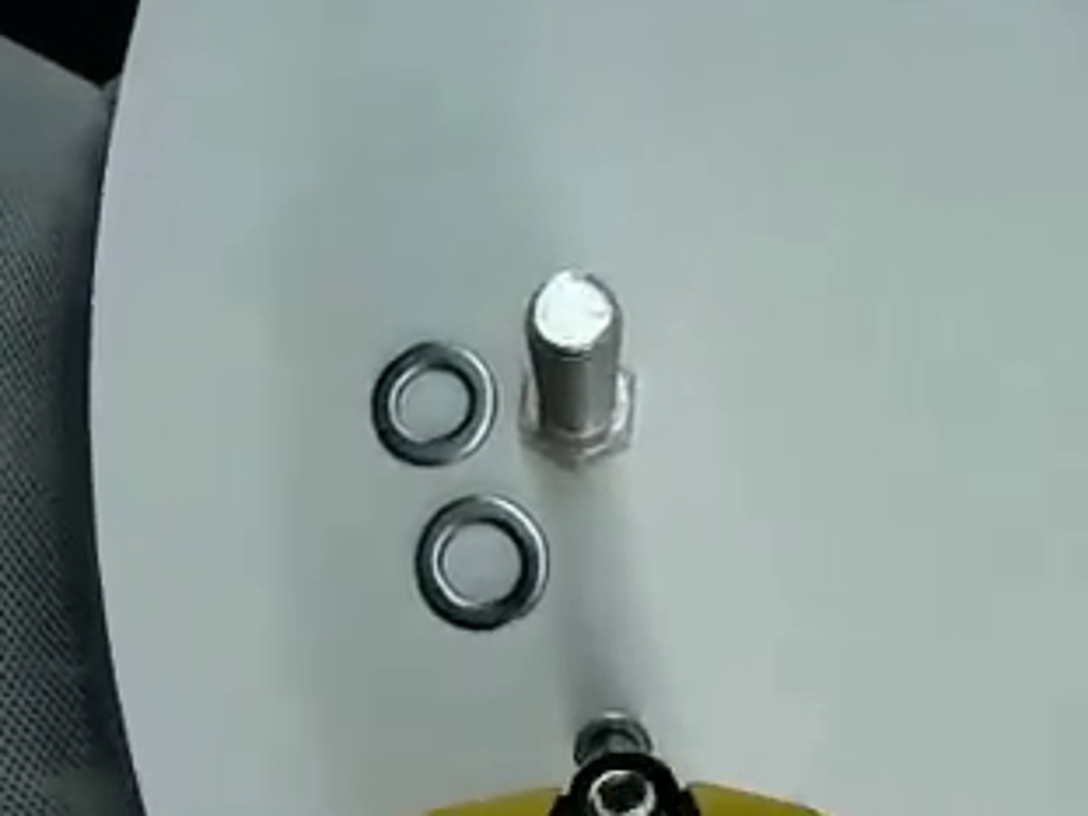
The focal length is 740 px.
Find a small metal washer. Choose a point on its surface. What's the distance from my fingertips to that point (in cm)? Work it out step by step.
Where the fingertips would meet: at (662, 769), depth ≈ 12.8 cm
Small metal washer: at (432, 358), depth ≈ 21.0 cm
Ahead = object depth - fingertip depth = 21.0 - 12.8 = 8.2 cm
Right of the fingertips ≈ -6.0 cm
Down from the fingertips ≈ -8.7 cm
Straight-line distance = √(ahead² + right² + down²) = √(8.2² + (-6.0)² + (-8.7)²) = 13.4 cm
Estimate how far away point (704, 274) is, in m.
0.217
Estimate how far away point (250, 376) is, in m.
0.210
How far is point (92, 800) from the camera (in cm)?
18.7
